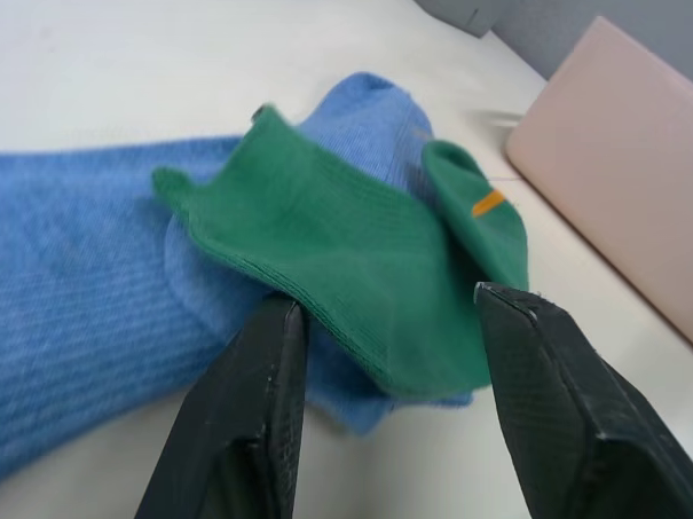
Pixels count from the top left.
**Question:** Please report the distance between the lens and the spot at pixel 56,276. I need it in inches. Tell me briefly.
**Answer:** It's about 3.7 inches away.

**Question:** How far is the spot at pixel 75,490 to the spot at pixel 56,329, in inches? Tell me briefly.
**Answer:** Straight line: 1.2 inches.

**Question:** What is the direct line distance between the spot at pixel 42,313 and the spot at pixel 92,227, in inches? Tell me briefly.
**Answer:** Roughly 1.0 inches.

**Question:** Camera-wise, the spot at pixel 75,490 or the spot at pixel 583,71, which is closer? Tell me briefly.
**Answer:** The spot at pixel 75,490, by the look of it.

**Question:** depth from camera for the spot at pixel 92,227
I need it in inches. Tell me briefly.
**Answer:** 4.1 inches.

